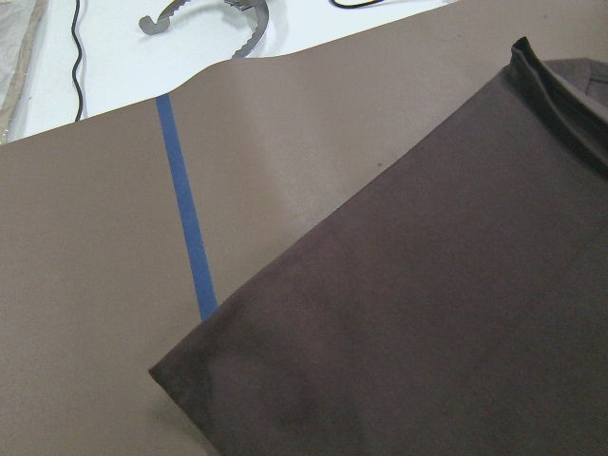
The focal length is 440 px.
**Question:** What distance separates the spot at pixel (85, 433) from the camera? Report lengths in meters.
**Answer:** 0.218

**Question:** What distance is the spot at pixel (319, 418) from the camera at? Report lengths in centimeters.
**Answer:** 20.9

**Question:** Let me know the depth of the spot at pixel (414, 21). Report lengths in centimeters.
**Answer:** 32.9

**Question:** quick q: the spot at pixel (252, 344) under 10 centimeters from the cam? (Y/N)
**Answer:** N.

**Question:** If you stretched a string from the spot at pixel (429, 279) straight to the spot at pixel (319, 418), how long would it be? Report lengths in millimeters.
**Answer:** 90

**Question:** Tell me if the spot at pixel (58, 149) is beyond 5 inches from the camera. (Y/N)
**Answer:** Y.

